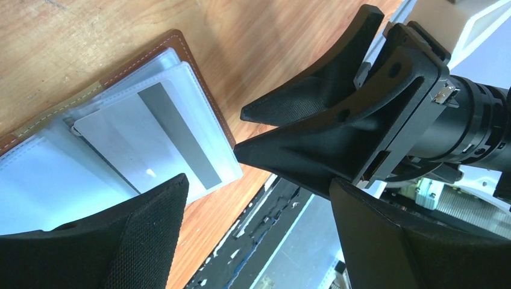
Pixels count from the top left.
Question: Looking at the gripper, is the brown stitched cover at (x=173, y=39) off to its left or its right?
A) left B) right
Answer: A

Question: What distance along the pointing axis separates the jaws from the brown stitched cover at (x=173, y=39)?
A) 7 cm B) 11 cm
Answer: A

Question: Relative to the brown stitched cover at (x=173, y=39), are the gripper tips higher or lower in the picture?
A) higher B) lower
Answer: B

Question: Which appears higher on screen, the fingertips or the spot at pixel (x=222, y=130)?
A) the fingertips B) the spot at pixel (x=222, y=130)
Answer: B

